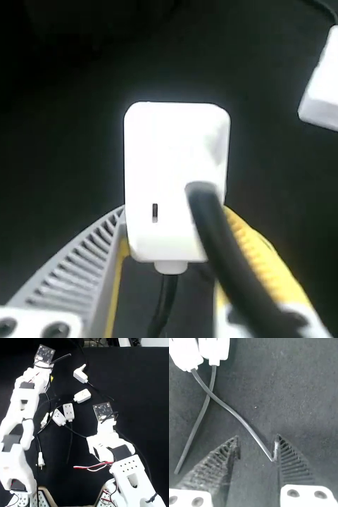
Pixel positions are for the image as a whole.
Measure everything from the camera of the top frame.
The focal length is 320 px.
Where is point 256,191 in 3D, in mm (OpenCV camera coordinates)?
(53, 13, 194)

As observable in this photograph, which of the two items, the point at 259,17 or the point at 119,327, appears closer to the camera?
the point at 119,327

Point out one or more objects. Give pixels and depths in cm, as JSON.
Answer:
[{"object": "white corded block", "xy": [176, 158], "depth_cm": 10.3}]

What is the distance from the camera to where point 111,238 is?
10.6cm

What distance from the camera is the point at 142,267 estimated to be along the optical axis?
7.63 inches

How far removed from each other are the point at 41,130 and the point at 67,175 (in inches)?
1.95

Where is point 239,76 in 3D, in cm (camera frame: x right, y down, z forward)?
(5.0, -6.5, 22.6)

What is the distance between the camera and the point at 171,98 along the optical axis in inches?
9.15

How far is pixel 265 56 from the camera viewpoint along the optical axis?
227mm

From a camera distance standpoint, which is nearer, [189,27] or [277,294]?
[277,294]

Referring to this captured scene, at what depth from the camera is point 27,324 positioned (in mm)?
70

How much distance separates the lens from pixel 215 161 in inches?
3.98

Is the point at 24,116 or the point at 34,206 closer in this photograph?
the point at 34,206

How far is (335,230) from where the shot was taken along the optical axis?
0.177 m

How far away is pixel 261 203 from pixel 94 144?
12.4cm

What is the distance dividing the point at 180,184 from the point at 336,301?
0.120 meters

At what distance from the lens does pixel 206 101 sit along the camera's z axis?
225mm

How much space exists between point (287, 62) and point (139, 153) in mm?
162
